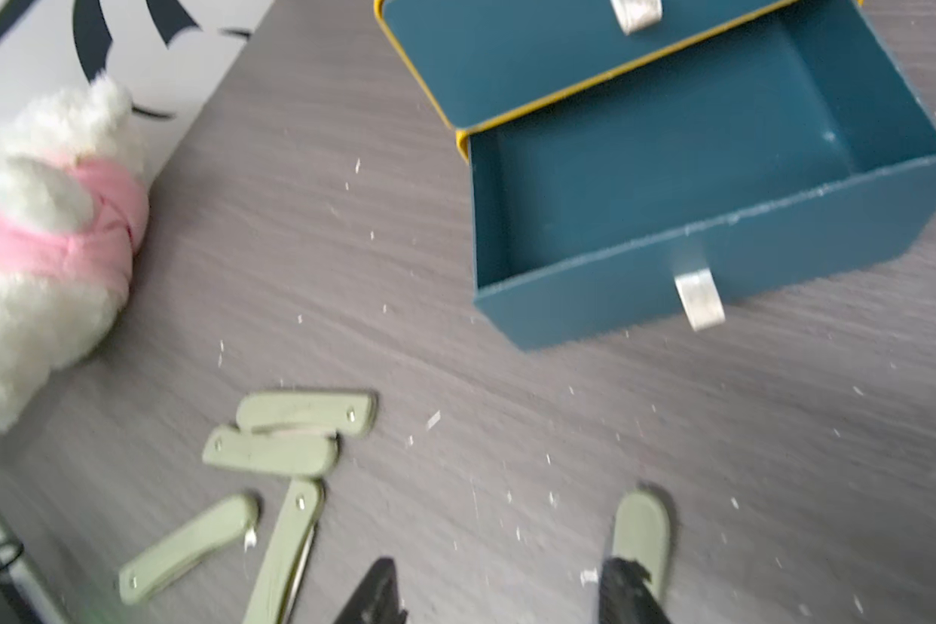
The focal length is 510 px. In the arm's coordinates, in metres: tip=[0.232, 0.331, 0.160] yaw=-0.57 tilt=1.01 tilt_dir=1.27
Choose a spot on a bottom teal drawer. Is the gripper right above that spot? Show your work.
Bottom teal drawer: pixel (760, 159)
Going straight down, the gripper lands at: (648, 585)
Gap right in the image ≈ 0.081 m
Gap up in the image ≈ 0.186 m
Image right, in the arm's axes = (cos(yaw), sin(yaw)) = (cos(-0.57), sin(-0.57)) = (0.842, -0.540)
Image up, in the arm's axes = (-sin(yaw), cos(yaw)) = (0.540, 0.842)
Move = gap right × image right + gap up × image up = 0.081 × (0.842, -0.540) + 0.186 × (0.540, 0.842) = (0.169, 0.113) m
Goal = tip + move = (0.232, 0.331) + (0.169, 0.113) = (0.401, 0.444) m
Distance to move = √(0.169² + 0.113²) = 0.203 m
Lined up (within 0.02 m)? 0.203 ≥ 0.02, so no
